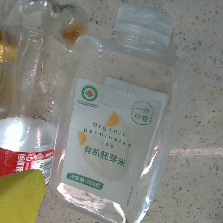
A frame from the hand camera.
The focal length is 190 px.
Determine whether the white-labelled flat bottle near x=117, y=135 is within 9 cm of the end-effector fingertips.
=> yes
